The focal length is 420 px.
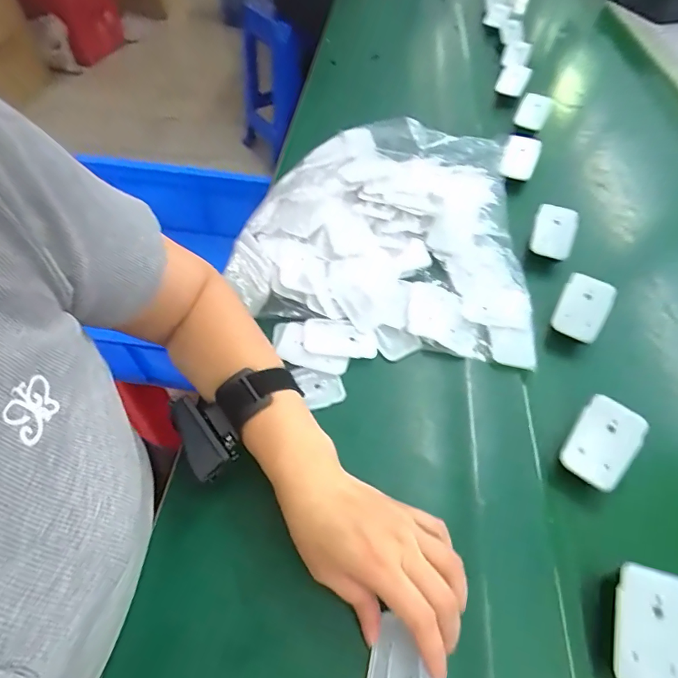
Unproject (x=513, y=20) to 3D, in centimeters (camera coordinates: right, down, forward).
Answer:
(29.6, -54.0, 71.8)

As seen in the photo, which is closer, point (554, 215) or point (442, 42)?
point (554, 215)

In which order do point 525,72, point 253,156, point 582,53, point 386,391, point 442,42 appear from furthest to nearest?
1. point 253,156
2. point 442,42
3. point 582,53
4. point 525,72
5. point 386,391

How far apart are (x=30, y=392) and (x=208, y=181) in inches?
26.12

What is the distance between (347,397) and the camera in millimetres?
388

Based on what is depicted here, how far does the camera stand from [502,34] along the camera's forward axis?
0.769 meters

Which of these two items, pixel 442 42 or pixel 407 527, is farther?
pixel 442 42

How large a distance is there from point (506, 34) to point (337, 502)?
2.840 ft

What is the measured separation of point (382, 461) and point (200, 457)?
0.146m

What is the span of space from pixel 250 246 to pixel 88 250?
22.0 centimetres

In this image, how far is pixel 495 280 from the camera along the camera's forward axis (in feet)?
1.446

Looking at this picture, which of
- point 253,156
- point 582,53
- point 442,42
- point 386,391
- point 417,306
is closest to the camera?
point 386,391

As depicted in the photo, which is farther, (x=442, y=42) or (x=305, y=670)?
(x=442, y=42)

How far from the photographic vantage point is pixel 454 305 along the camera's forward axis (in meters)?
0.428

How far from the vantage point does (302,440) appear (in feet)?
0.981

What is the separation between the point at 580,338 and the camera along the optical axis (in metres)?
0.403

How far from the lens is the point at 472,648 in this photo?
28.9cm

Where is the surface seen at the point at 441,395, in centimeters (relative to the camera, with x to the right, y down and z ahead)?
(9.3, 5.1, 38.5)

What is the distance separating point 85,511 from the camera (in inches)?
7.62

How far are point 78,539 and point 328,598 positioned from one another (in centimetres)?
17.6

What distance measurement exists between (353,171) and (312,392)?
269 mm

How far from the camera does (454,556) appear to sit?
27.1cm

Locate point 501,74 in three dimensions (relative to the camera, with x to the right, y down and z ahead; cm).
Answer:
(26.0, -42.3, 67.7)
